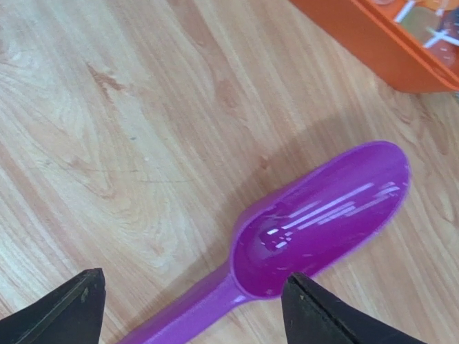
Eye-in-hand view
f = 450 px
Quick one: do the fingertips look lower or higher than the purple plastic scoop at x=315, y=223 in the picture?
lower
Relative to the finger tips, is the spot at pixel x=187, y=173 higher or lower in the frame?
higher
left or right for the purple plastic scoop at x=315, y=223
right
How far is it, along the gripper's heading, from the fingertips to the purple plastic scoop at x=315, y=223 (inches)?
3.7
